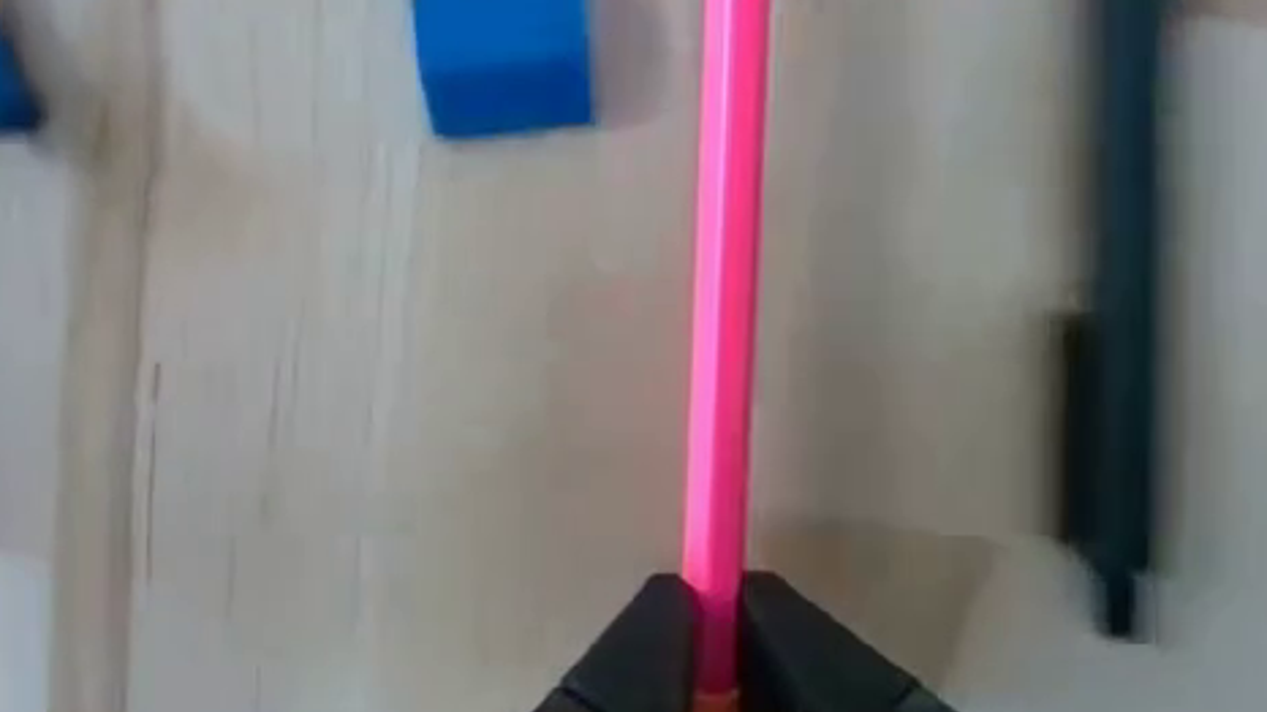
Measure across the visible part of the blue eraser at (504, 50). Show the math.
Actual size ≈ 2.1 cm
Edge pixels: (418, 55), (589, 46)
Apparent size = √((589 − 418)² + (55 − 46)²) = 171 px
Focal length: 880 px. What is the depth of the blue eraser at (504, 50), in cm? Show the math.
Depth = focal length × actual size ÷ apparent size = 880 × 2.1 ÷ 171 = 10.8 cm
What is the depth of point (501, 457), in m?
0.117
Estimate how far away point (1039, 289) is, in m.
0.115
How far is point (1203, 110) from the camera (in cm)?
11.2
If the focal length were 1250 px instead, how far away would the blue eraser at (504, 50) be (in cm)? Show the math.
Depth = focal length × actual size ÷ apparent size = 1250 × 2.1 ÷ 171 = 15.4 cm
